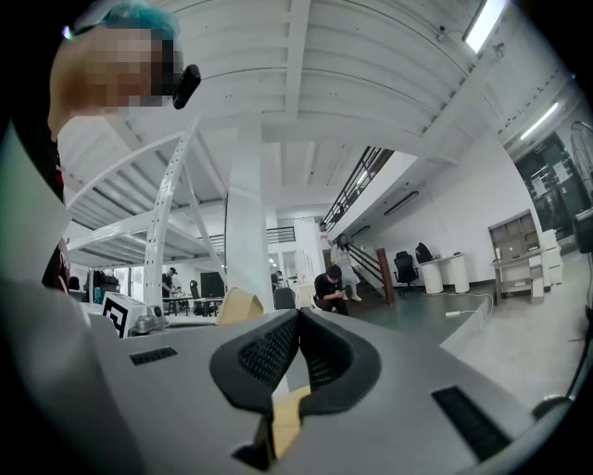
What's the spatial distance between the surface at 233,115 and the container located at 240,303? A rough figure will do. 1.9 m.
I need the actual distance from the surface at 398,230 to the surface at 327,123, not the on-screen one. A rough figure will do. 3.7 m.
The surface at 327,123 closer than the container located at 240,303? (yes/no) No.
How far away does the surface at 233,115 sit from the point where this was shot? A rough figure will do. 1.2 m.
